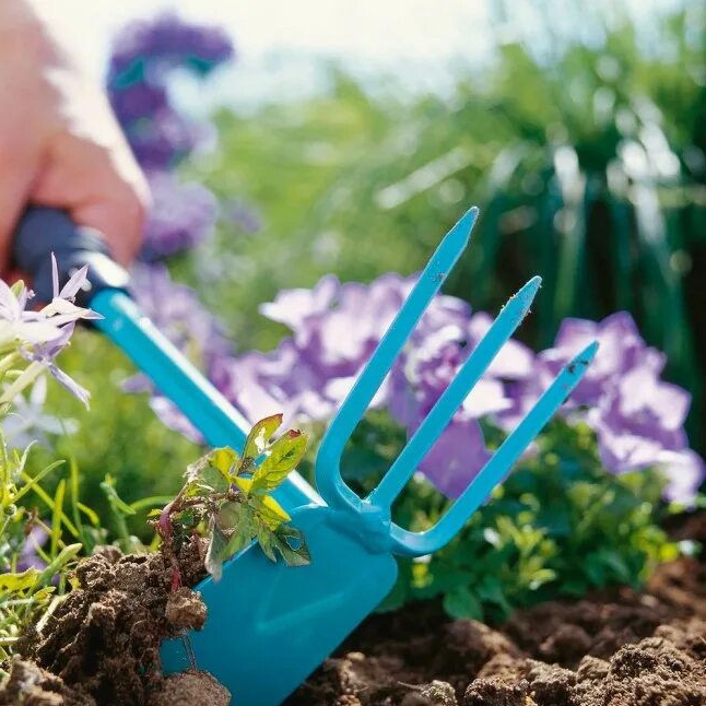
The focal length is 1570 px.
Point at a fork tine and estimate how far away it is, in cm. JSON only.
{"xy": [386, 362], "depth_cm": 48.6}
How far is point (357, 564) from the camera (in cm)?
50.8
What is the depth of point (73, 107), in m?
0.66
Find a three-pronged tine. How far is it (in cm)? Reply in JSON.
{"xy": [440, 408], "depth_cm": 48.5}
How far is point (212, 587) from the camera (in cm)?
49.3
